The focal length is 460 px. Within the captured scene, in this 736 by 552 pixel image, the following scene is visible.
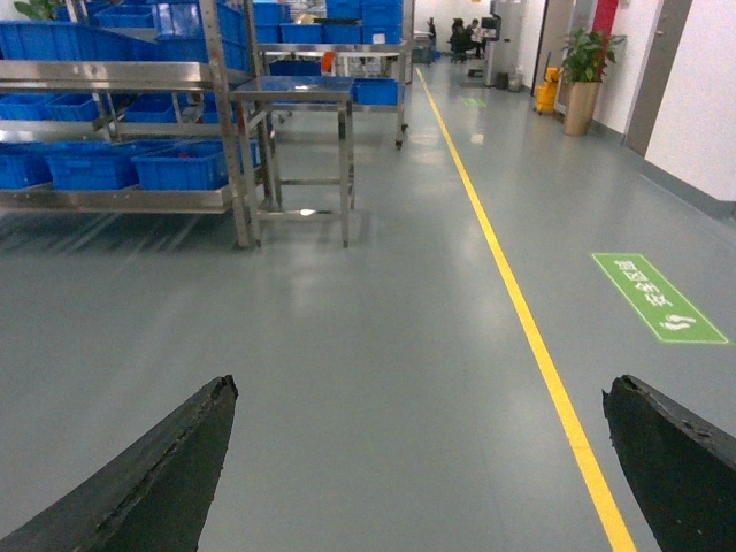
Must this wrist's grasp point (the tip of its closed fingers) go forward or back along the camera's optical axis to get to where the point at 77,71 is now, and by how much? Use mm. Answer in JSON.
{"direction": "forward", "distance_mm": 1777}

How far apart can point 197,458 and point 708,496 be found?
85mm

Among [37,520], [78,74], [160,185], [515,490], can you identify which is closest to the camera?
[37,520]

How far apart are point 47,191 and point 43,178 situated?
0.682ft

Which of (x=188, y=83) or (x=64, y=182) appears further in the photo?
(x=64, y=182)

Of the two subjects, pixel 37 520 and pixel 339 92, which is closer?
pixel 37 520

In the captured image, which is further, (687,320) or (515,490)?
(687,320)

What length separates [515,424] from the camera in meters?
1.41

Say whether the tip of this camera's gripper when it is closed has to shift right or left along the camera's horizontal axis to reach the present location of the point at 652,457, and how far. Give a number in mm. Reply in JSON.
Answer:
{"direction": "right", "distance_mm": 43}

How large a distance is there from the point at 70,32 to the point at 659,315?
270.0cm

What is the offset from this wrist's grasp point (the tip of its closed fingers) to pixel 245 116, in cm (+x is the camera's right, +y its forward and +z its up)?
(-61.4, 203.8, 80.9)

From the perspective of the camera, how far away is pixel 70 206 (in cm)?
218.2

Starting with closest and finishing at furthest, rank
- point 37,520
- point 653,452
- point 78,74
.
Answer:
point 37,520
point 653,452
point 78,74

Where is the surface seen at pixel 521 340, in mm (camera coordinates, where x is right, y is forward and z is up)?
(559, 1775, -212)

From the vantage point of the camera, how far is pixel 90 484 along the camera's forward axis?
2.62 inches

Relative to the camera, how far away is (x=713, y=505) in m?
0.07

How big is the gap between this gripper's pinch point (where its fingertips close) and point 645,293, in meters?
2.34

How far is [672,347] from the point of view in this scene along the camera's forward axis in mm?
1756

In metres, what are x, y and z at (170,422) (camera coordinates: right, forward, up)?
(-0.036, 0.081, -0.024)

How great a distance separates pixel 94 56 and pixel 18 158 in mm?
627

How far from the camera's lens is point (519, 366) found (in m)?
1.65

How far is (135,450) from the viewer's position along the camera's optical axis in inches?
2.95

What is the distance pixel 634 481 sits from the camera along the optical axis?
9.1 cm

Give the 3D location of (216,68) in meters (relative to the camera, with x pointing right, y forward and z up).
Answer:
(-0.683, 1.975, 0.935)

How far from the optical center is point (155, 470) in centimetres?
7.0

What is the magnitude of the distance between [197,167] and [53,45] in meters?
0.72
